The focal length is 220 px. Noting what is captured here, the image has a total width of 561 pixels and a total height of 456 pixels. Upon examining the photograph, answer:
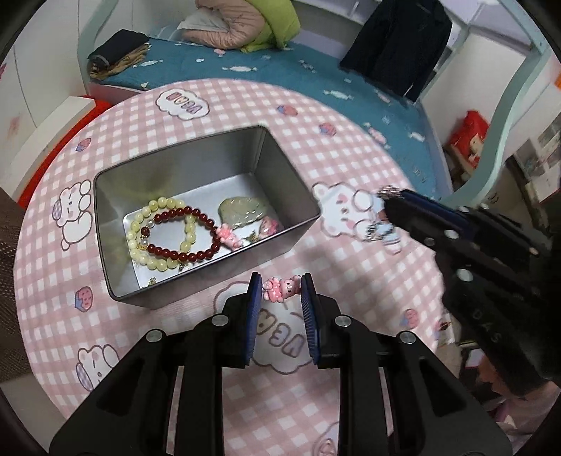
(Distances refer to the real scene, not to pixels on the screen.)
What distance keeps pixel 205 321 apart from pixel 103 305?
135 millimetres

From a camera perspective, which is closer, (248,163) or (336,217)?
(248,163)

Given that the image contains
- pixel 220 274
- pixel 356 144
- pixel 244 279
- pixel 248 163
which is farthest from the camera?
pixel 356 144

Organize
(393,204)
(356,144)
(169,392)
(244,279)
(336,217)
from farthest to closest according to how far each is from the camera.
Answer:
(356,144) > (336,217) > (244,279) > (393,204) > (169,392)

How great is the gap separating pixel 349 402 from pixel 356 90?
4.378 feet

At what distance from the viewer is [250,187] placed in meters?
0.214

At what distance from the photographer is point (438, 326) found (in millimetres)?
204

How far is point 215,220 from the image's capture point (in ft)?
0.624

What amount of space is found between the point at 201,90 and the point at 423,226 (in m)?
0.333

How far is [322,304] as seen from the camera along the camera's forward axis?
0.307 feet

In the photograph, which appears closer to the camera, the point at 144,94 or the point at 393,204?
the point at 393,204

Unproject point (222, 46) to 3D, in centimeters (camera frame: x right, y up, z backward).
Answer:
(-32.9, 102.4, -86.6)

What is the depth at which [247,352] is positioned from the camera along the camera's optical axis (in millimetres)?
70

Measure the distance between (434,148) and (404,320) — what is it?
1.090 m

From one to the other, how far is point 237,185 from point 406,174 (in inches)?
31.05

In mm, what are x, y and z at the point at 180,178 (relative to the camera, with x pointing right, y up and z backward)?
(-88, 44, -173)

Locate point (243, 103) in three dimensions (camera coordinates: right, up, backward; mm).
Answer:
(-53, 178, -272)

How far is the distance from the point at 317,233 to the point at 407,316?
143 millimetres

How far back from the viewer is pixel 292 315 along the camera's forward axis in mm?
174

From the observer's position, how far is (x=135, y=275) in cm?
15.0

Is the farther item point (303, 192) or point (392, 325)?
point (392, 325)

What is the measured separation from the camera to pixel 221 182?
208 millimetres

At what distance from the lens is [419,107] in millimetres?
1147
